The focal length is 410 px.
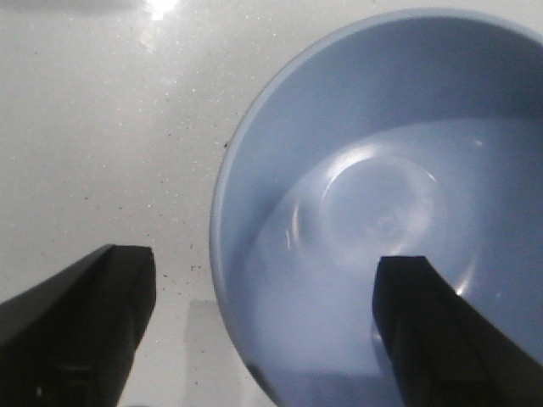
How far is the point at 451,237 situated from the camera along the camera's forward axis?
7.16 inches

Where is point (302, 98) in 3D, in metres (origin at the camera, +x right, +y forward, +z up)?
(0.010, 0.138, 0.028)

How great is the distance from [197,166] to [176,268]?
45mm

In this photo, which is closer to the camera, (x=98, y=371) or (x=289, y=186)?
(x=98, y=371)

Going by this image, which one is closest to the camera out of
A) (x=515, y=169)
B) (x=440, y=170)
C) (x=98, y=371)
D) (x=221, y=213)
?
(x=98, y=371)

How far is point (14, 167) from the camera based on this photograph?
17.8 cm

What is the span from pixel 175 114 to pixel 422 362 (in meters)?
0.139

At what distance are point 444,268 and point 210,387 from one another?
0.369ft

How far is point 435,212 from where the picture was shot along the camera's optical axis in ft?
0.598

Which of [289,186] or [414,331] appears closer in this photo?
[414,331]

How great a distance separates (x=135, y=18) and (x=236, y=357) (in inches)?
6.00

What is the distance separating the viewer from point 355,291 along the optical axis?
0.578ft

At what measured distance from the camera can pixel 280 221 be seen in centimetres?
17.0

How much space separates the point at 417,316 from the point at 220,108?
124 millimetres

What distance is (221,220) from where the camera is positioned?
12.2 cm

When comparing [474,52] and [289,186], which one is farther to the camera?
[289,186]

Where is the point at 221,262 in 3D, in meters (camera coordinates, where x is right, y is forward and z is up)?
(-0.015, 0.121, -0.023)

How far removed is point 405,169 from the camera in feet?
0.597

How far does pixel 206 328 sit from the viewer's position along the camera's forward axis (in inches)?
7.06

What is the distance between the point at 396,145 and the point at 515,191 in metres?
0.049

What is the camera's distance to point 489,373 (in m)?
0.070

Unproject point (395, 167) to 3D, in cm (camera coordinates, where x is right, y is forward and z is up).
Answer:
(5.4, 18.2, 0.8)

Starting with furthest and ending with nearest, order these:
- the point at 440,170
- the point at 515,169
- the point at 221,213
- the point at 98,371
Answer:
the point at 440,170 → the point at 515,169 → the point at 221,213 → the point at 98,371
